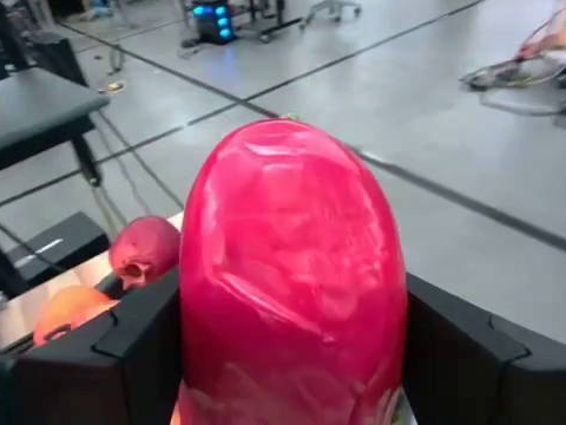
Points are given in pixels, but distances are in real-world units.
How distant is the spot at pixel column 375, row 146 from the spot at pixel column 30, row 190? Say it as you would aloud.
Answer:
Two hundred twenty-five centimetres
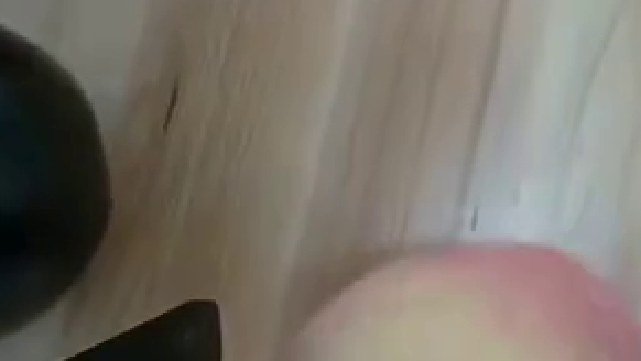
How distant is the spot at pixel column 263, row 38 from the spot at pixel column 232, row 353? Say it as you would aloud.
Answer:
Seven centimetres
